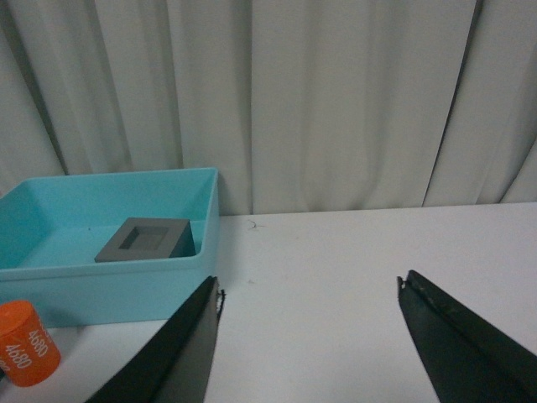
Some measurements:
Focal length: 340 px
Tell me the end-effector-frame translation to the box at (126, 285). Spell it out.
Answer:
seventeen centimetres to the left; nineteen centimetres down; twenty centimetres forward
